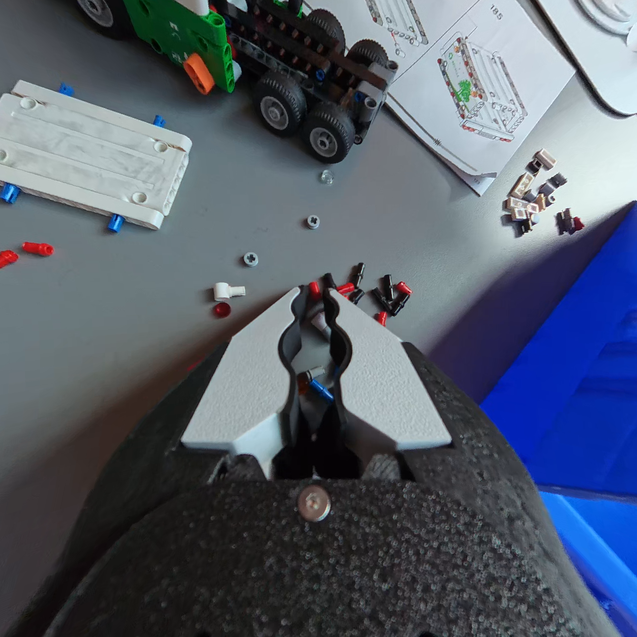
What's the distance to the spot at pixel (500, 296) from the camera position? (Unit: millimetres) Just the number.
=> 181
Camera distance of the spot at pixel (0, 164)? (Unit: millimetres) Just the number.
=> 129
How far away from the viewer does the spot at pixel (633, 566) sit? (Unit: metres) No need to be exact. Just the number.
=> 0.16
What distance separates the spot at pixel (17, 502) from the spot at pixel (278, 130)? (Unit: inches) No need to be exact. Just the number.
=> 9
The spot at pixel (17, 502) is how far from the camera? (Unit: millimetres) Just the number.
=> 112
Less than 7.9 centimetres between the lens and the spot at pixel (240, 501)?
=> Yep
